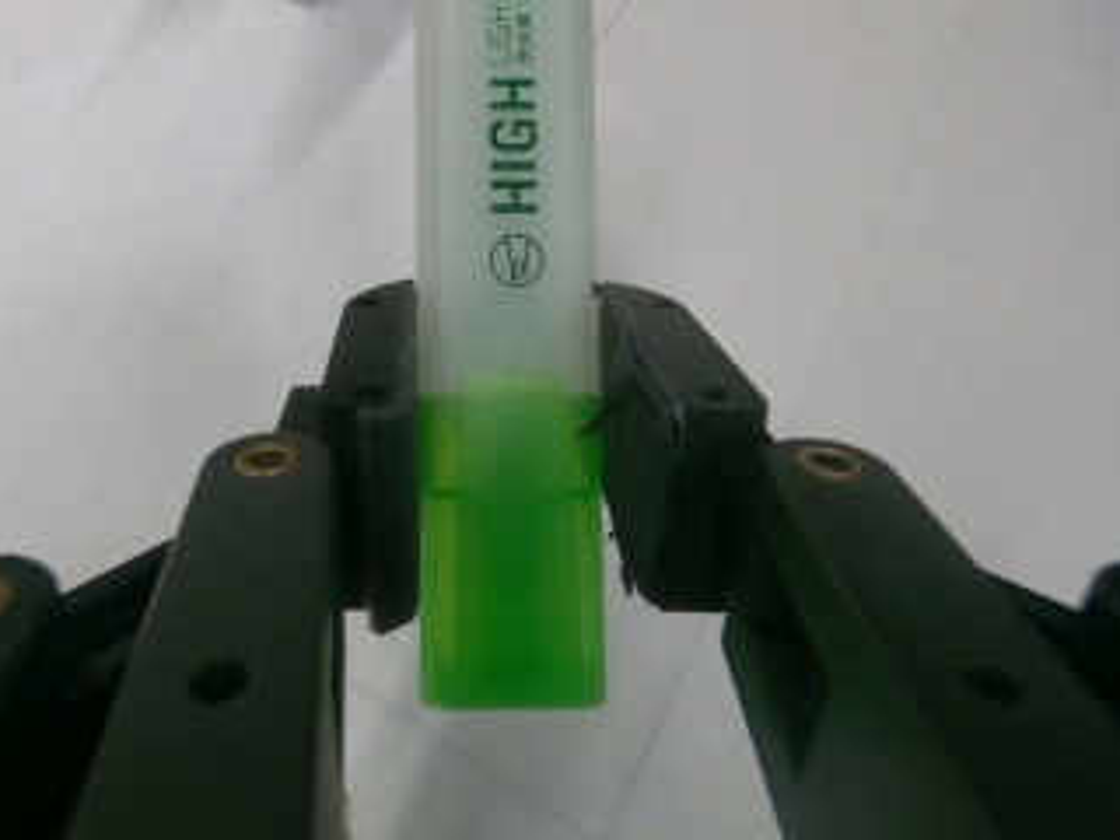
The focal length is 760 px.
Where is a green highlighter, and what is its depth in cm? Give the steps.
Pixel: (509, 351)
Edges: (422, 355), (597, 353)
Apparent size = sqrt((597 - 422)^2 + (355 - 353)^2) = 175 px
Actual size ≈ 2.1 cm
Distance from the camera = focal length * actual size / apparent size = 760 * 2.1 / 175 = 9.1 cm
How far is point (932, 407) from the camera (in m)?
0.176
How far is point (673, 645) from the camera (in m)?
0.154
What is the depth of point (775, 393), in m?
0.177
